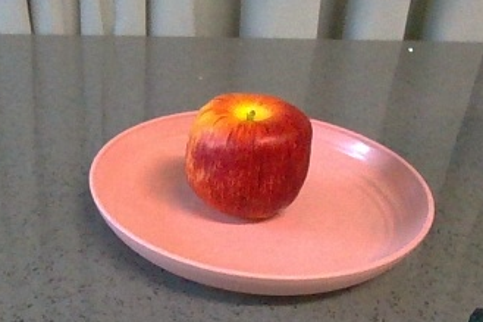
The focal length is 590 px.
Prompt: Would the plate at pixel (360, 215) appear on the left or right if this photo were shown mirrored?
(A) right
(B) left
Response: (B)

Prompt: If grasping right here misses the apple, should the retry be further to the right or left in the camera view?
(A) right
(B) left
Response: (A)

